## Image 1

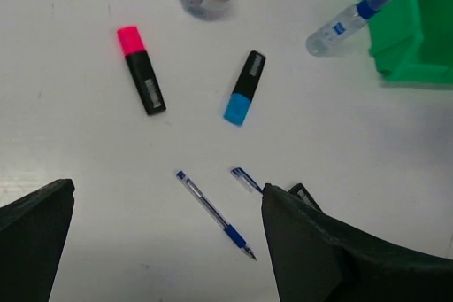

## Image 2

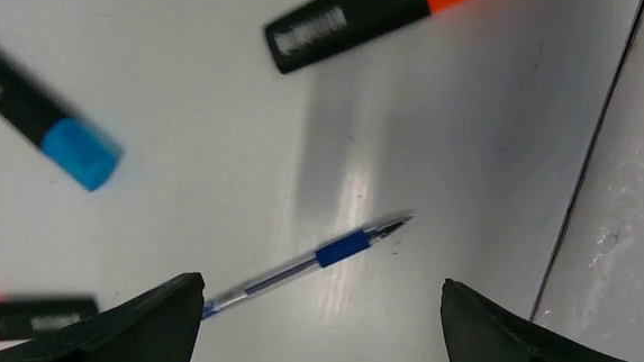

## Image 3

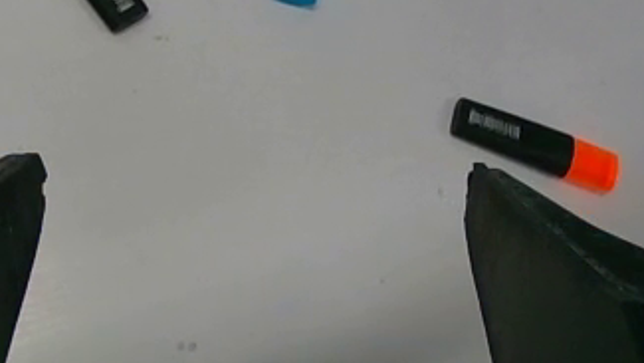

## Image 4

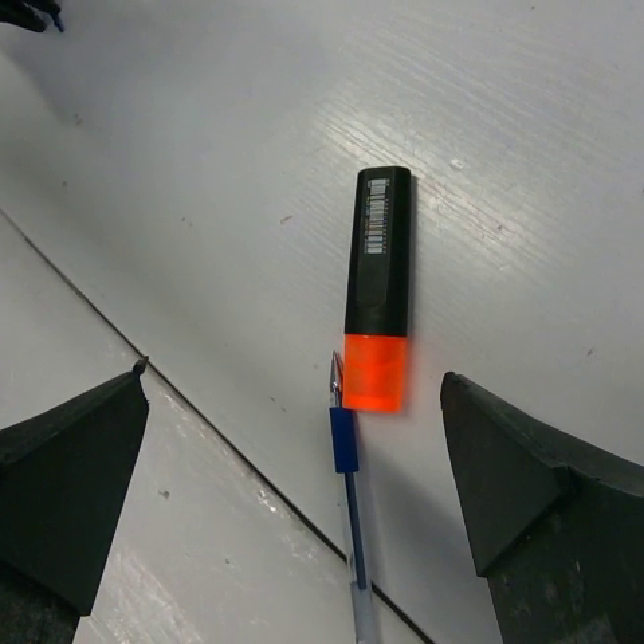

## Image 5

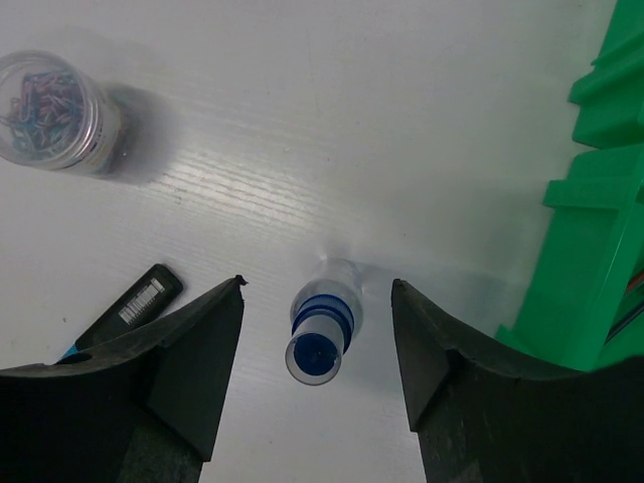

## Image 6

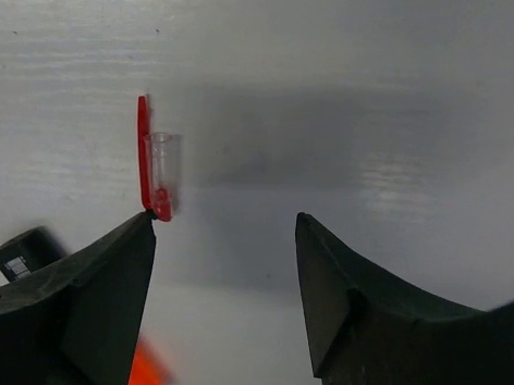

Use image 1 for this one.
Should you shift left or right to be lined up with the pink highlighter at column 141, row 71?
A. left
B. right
A
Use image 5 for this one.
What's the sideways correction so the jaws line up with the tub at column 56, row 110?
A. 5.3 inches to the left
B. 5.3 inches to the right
A
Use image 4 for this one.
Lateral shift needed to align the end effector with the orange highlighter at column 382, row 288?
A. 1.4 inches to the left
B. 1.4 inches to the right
B
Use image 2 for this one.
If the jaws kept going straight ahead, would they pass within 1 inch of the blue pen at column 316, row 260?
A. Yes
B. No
B
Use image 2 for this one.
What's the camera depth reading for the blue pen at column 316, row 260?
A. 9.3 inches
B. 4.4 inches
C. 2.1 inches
A
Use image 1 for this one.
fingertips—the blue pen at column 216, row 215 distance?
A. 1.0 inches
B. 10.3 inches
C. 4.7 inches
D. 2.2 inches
B
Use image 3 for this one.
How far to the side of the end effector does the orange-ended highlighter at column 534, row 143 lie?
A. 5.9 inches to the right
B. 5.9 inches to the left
A
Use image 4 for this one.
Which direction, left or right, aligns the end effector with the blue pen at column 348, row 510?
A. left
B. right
B
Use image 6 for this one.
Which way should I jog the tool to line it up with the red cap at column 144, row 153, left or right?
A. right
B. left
B
